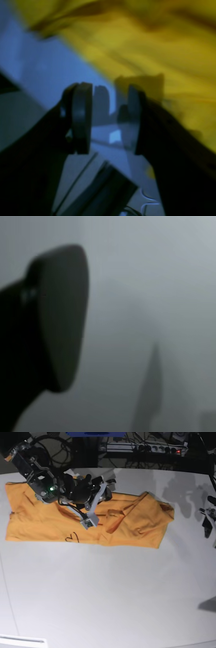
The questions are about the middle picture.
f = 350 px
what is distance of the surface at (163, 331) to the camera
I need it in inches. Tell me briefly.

Looks like 10.2 in.

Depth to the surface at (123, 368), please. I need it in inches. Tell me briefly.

Close to 11.2 in.

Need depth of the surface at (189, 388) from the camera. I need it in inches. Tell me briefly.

Estimated at 9.8 in.

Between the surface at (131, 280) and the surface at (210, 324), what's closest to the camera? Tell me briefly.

the surface at (210, 324)

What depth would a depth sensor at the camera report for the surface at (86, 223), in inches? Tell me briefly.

The camera is 11.7 in from the surface at (86, 223).

